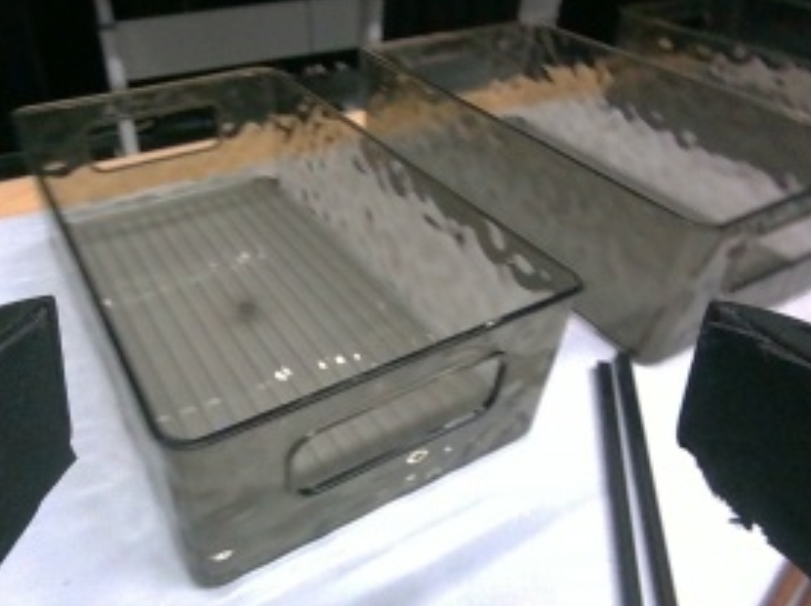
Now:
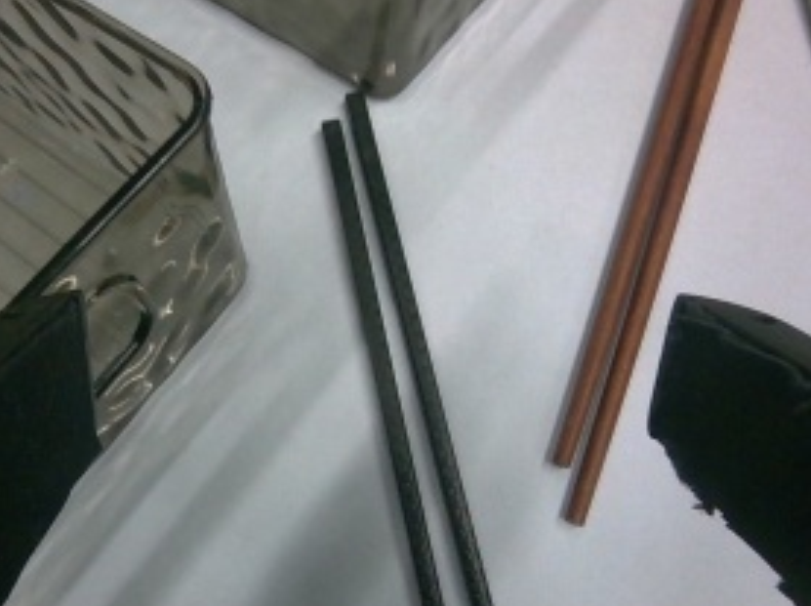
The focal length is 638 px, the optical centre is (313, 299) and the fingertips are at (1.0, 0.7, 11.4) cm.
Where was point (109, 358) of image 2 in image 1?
[466, 408]
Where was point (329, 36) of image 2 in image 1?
[615, 316]
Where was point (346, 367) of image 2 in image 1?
[592, 502]
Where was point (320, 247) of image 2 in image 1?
[584, 430]
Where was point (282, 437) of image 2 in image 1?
[532, 531]
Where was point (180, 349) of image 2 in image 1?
[481, 447]
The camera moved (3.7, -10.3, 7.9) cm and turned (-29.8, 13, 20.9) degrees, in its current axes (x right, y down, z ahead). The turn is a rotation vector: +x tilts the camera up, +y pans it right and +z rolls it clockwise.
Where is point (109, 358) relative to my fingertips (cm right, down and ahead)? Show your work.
Same point in image 1: (466, 408)
Lens distortion: small
Corrected for the turn = (466, 408) rotated by (29.8, -13, -20.9) degrees = (290, 35)
Shift in y = 35 − 358 = -323 px
Pixels from centre = 35 − 299 = -264 px
Depth = (focal length × move down − pixels from centre × move ahead) / shift = (638 × (-10.3) − (-264) × 7.9) / (-323) = (-6571.4 − (-2085.6)) / (-323) = -4485.8 / (-323) = 13.9 cm
Right of the camera = (x − centre x) × depth / focal length = (109 − 313) × 13.9 / 638 = -4.4 cm
Down from the camera = (y − centre y) × depth / focal length = (358 − 299) × 13.9 / 638 = 1.3 cm
Offset = (right, down, depth) − fingertips = (-4.4, 1.3, 13.9) − (1.0, 0.7, 11.4) = (-5.4, 0.6, 2.5) cm
Between the fingers? no
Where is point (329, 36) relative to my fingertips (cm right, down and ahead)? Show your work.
Same point in image 1: (615, 316)
Lens distortion: small
Corrected for the turn = (615, 316) rotated by (29.8, -13, -20.9) degrees = (409, -124)
Shift in y = -124 − 36 = -160 px
Pixels from centre = -124 − 299 = -423 px
Depth = (focal length × move down − pixels from centre × move ahead) / shift = (638 × (-10.3) − (-423) × 7.9) / (-160) = (-6571.4 − (-3341.7)) / (-160) = -3229.7 / (-160) = 20.2 cm
Right of the camera = (x − centre x) × depth / focal length = (329 − 313) × 20.2 / 638 = 0.5 cm
Down from the camera = (y − centre y) × depth / focal length = (36 − 299) × 20.2 / 638 = -8.3 cm
Offset = (right, down, depth) − fingertips = (0.5, -8.3, 20.2) − (1.0, 0.7, 11.4) = (-0.5, -9.0, 8.8) cm
Between the fingers? no
